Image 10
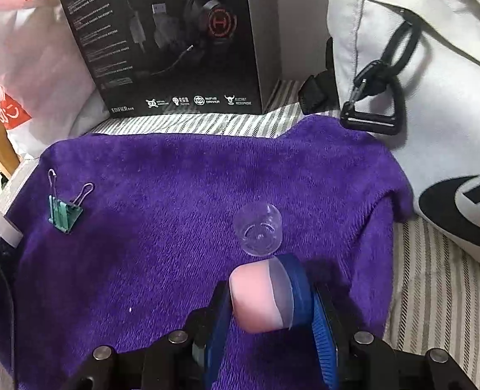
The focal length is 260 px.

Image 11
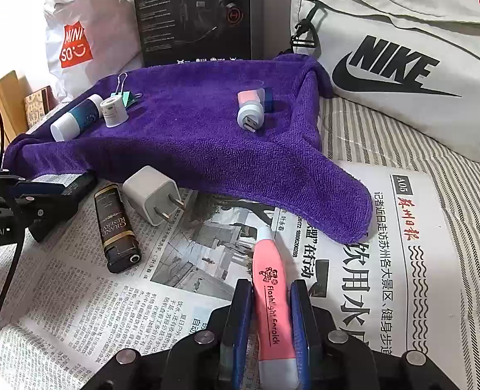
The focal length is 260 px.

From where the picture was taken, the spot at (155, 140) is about 16.6 centimeters away.
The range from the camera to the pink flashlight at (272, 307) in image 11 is 10.1 centimeters.
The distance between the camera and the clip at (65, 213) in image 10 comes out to 18.4 centimeters.
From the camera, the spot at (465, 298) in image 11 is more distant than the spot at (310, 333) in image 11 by 2.6 centimeters.
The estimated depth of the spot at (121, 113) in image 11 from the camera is 27.3 centimeters.
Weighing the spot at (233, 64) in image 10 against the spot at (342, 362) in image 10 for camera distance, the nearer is the spot at (342, 362) in image 10.
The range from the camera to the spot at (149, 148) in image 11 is 16.8 centimeters.
